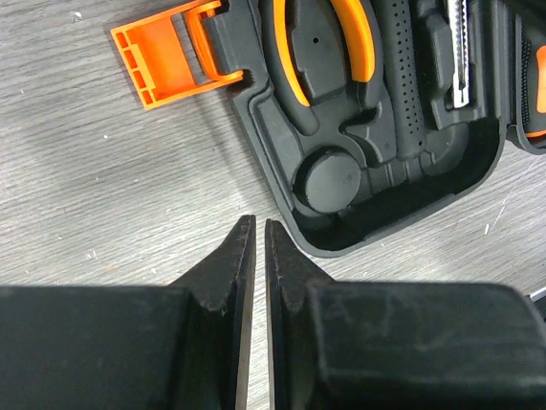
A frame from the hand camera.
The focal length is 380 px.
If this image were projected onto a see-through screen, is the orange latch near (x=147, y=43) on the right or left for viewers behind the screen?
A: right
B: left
A
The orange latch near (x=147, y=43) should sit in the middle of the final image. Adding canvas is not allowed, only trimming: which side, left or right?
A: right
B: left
A
